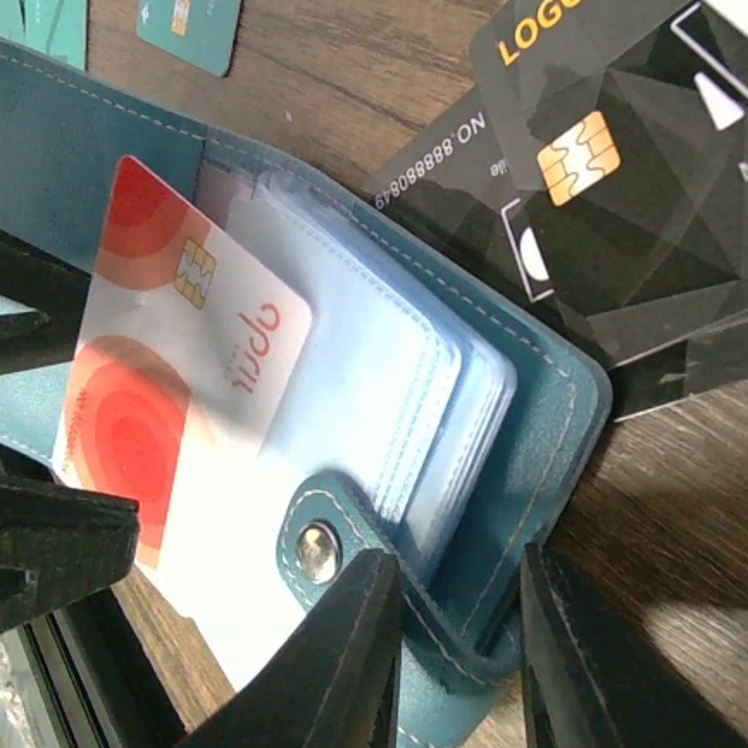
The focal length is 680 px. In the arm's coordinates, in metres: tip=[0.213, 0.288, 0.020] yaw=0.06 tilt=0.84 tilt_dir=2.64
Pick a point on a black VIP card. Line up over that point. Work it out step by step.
Black VIP card: at (735, 114)
Going straight down, the gripper lands at: (461, 589)
Gap right in the picture: about 0.035 m
Gap up in the picture: about 0.061 m
Picture right, in the arm's axes = (cos(yaw), sin(yaw)) = (cos(0.06), sin(0.06)) = (0.998, 0.060)
Picture up, in the arm's axes = (-sin(yaw), cos(yaw)) = (-0.060, 0.998)
Move = gap right * picture right + gap up * picture up = 0.035 * (0.998, 0.060) + 0.061 * (-0.060, 0.998) = (0.031, 0.063) m
Goal = tip + move = (0.213, 0.288) + (0.031, 0.063) = (0.244, 0.351) m
Length of the move = sqrt(0.031^2 + 0.063^2) = 0.070 m
Lined up before the move (within 0.02 m)? 0.070 >= 0.02, so no
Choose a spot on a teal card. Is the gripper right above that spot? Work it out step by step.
Teal card: at (190, 23)
Going straight down, the gripper lands at: (461, 589)
Gap right in the picture: about -0.096 m
Gap up in the picture: about 0.110 m
Picture right, in the arm's axes = (cos(yaw), sin(yaw)) = (cos(0.06), sin(0.06)) = (0.998, 0.060)
Picture up, in the arm's axes = (-sin(yaw), cos(yaw)) = (-0.060, 0.998)
Move = gap right * picture right + gap up * picture up = -0.096 * (0.998, 0.060) + 0.110 * (-0.060, 0.998) = (-0.102, 0.104) m
Goal = tip + move = (0.213, 0.288) + (-0.102, 0.104) = (0.111, 0.392) m
Length of the move = sqrt((-0.102)^2 + 0.104^2) = 0.146 m
Lined up (within 0.02 m)? 0.146 >= 0.02, so no
